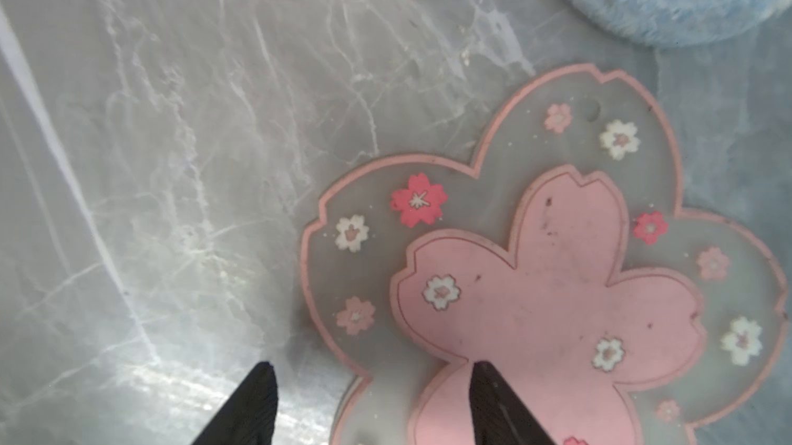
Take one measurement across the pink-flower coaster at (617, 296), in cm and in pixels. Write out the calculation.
True size ≈ 15.9 cm
Edge pixels: (303, 285), (784, 282)
Size in the image = √((784 - 303)² + (285 - 282)²) = 481 px
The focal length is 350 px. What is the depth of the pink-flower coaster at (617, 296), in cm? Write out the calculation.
Depth = focal length × true size / size in the image = 350 × 15.9 / 481 = 11.6 cm
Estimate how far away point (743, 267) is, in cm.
11.7
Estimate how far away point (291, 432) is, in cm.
10.9
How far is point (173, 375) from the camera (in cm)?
10.5
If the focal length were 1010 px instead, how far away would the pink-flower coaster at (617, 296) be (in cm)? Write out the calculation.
Depth = focal length × true size / size in the image = 1010 × 15.9 / 481 = 33.4 cm
